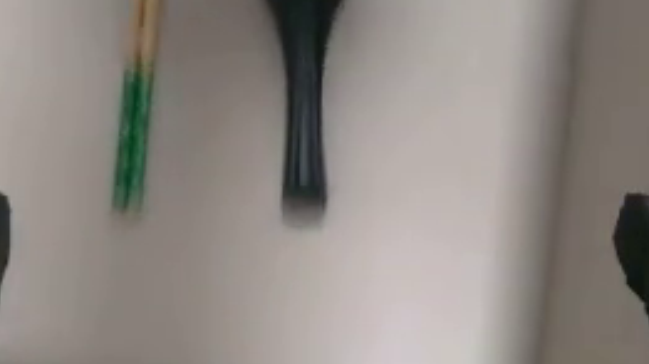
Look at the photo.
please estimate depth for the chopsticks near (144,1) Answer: I'd estimate 41.3 cm.
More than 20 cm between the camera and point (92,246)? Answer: yes
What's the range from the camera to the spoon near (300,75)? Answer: Roughly 40.1 cm from the viewpoint.
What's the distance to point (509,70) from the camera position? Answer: It's 41.8 cm away.
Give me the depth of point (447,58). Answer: Close to 41.4 cm.
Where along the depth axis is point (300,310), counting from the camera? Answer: Close to 41.0 cm.
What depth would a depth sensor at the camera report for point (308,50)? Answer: Approximately 40.2 cm.
